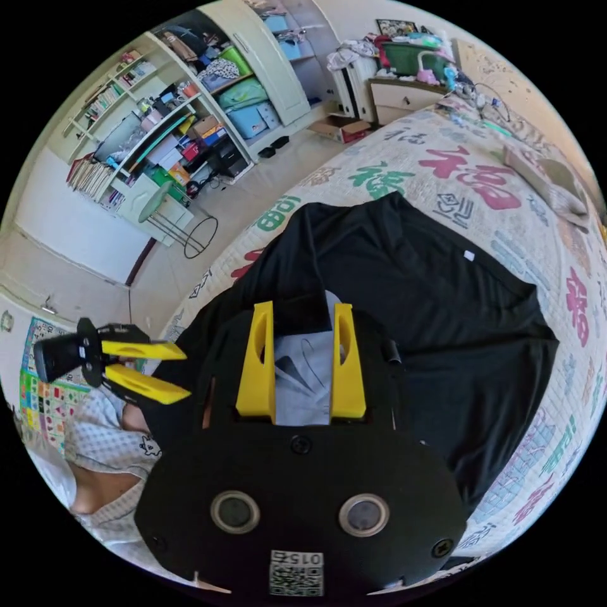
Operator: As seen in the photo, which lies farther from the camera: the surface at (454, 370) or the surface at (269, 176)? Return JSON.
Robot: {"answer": "surface at (269, 176)"}
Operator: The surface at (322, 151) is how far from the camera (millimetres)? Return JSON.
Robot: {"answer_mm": 997}
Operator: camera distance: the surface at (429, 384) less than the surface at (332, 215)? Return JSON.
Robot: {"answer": true}
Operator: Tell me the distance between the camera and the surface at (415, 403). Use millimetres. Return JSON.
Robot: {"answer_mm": 126}
